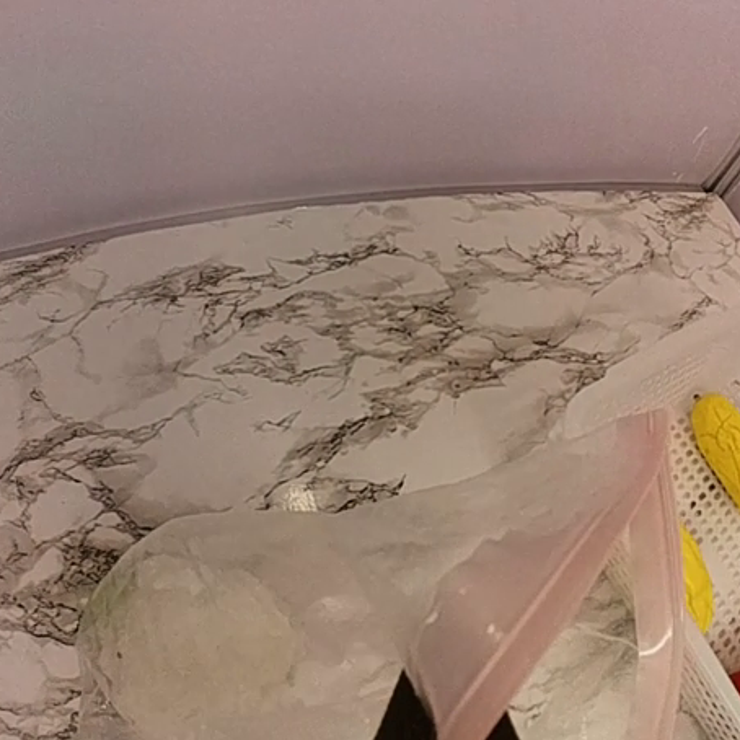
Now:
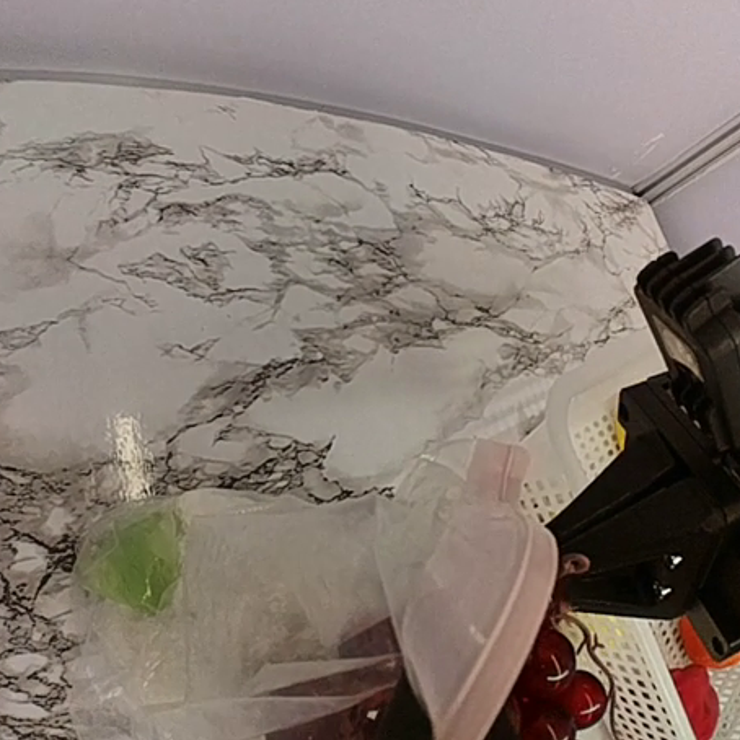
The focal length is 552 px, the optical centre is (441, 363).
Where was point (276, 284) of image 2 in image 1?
[344, 359]
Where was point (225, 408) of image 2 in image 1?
[310, 464]
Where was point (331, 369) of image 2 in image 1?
[398, 420]
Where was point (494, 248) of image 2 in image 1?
[549, 283]
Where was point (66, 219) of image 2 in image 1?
[168, 339]
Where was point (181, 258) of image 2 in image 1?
[263, 353]
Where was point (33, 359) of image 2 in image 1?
[156, 447]
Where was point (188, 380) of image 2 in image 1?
[278, 447]
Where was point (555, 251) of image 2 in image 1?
[614, 271]
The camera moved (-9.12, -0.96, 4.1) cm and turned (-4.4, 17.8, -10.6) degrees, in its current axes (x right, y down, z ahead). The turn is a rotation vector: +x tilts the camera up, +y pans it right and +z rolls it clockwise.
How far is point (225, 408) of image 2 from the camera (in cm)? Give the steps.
In image 1: (310, 464)
Lens distortion: too large to triangulate
Depth by eye ≈ 29.0 cm
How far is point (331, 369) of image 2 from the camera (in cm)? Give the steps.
In image 1: (398, 420)
Lens distortion: small
Corrected for the turn = (398, 420) rotated by (4.4, -17.8, 10.6) degrees = (210, 354)
Disparity in x = 210 - 331 = -121 px
Pixels from centre = 210 - 441 = -231 px
Depth = (focal length × move right - pixels from centre × move ahead) / disparity = (552 × (-9.12) - (-231) × 4.1) / (-121) = (-5034.24 - (-947.1)) / (-121) = -4087.14 / (-121) = 33.8 cm
